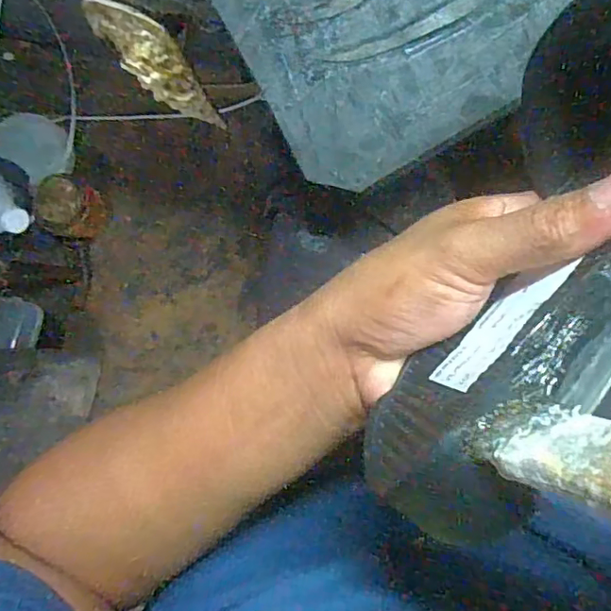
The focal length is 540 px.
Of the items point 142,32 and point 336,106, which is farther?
point 142,32

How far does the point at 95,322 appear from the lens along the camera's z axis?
37.0 cm

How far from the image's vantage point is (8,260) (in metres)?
0.302

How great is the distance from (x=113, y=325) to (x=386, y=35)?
0.275 meters

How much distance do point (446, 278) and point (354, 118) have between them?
207 mm

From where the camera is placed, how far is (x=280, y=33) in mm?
373

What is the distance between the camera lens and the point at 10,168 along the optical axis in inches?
12.51

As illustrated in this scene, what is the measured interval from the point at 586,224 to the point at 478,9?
0.831 ft

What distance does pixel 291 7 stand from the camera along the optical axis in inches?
14.65

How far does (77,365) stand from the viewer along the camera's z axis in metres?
0.355

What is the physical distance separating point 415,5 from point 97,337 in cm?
31.2

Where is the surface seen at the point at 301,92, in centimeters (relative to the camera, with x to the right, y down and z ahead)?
(-0.2, -14.8, 36.8)

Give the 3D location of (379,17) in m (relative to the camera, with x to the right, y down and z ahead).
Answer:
(0.051, -0.198, 0.360)

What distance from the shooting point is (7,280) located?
299 mm

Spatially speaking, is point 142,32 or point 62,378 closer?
point 62,378

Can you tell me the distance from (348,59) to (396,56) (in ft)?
0.106

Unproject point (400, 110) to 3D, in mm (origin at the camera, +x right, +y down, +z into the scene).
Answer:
(64, -130, 351)

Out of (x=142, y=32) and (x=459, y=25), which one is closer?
(x=459, y=25)

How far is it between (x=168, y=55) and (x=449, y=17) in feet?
0.869

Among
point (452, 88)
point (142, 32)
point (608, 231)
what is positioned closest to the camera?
point (608, 231)

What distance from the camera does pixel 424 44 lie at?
0.352 m

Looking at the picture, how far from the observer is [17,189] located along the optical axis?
325mm

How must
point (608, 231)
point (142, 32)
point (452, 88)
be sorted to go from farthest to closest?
point (142, 32)
point (452, 88)
point (608, 231)
